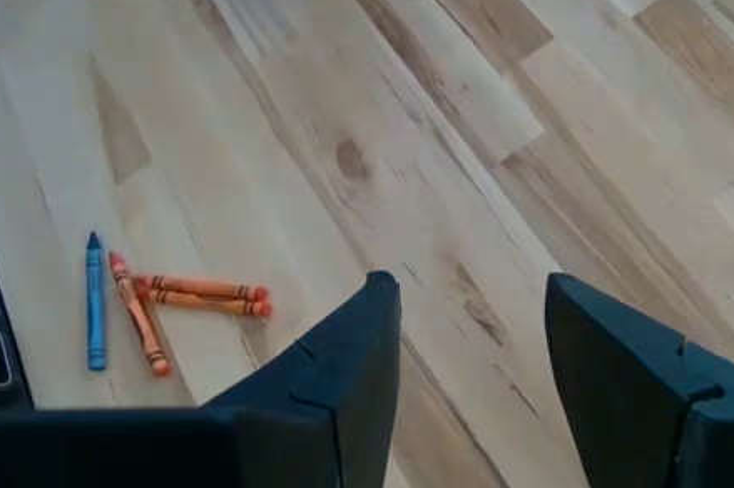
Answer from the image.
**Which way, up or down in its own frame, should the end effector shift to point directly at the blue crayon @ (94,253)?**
down

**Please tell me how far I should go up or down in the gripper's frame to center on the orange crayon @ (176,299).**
4.7 inches down

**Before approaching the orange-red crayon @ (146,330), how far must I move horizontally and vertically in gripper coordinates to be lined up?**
7.3 inches left; 5.3 inches down

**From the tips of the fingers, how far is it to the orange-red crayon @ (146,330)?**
approx. 11.6 inches

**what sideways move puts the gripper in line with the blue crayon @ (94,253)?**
9.2 inches left

